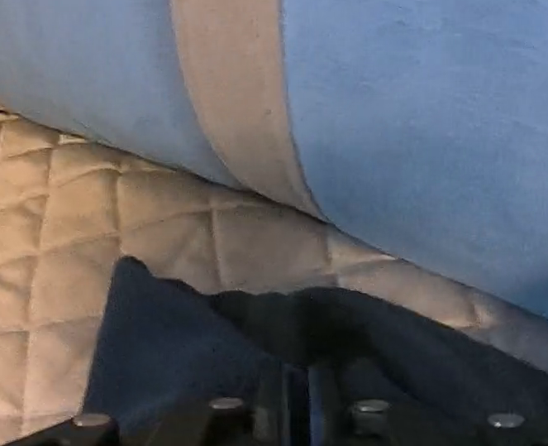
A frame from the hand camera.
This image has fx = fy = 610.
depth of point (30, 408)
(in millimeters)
210
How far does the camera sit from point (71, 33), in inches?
7.7
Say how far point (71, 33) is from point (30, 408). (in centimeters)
13.5
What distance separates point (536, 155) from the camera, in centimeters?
12.5
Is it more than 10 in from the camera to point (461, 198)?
No.
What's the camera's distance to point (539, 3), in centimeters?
10.9
